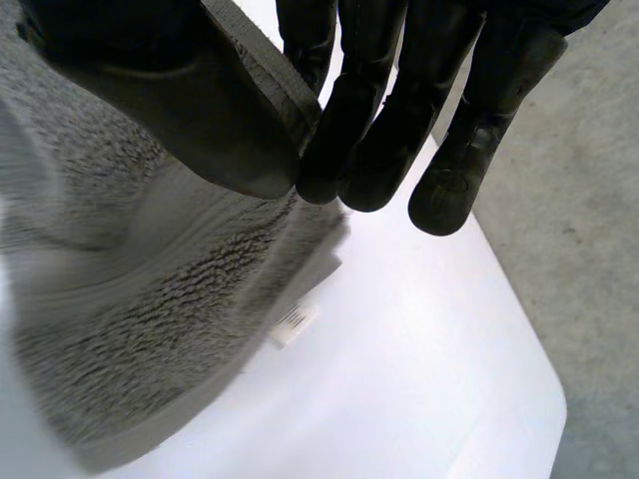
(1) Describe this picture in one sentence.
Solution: Black robot fingers are at a gray towel with a small white tag, which lies on a white table above a gray floor.
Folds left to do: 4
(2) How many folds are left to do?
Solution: 4 folds
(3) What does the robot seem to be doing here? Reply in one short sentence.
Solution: It seems to be handling a piece of cloth.
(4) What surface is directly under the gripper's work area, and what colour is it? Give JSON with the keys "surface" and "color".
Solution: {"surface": "table", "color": "white"}
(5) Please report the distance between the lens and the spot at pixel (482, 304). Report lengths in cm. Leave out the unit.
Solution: 51
